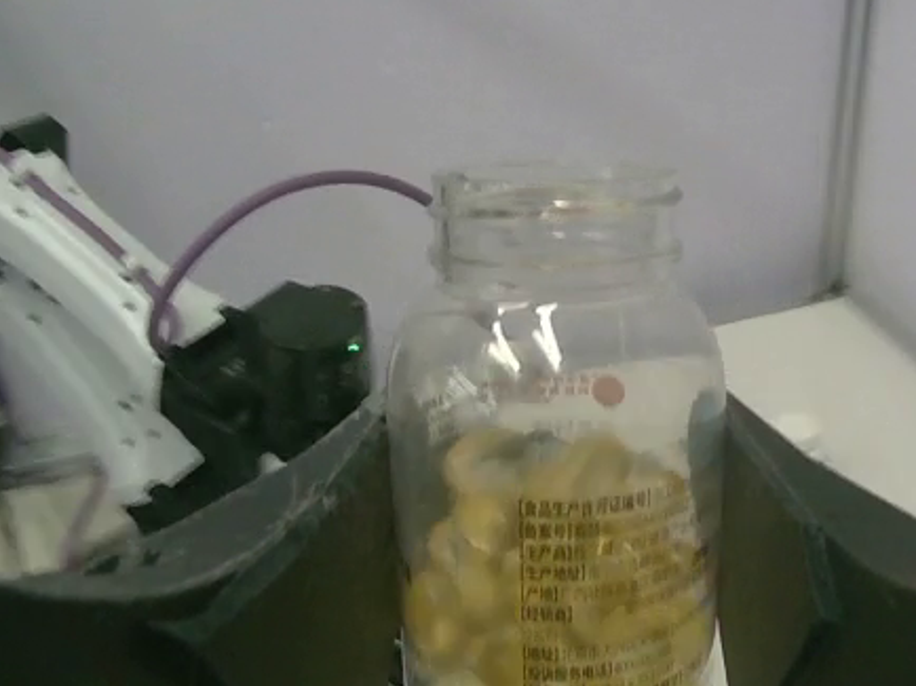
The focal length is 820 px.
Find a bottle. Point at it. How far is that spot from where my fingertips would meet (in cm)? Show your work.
Where the fingertips would meet: pixel (560, 405), depth ≈ 14.9 cm
Bottle: pixel (558, 376), depth ≈ 10.6 cm
Ahead = object depth − fingertip depth = 10.6 − 14.9 = -4.3 cm
Right of the fingertips ≈ 0.0 cm
Down from the fingertips ≈ -0.9 cm
Total distance = √(ahead² + right² + down²) = √((-4.3)² + 0.0² + (-0.9)²) = 4.4 cm
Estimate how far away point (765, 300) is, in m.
1.15
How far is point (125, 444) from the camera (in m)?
0.58
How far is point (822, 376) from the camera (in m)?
0.91
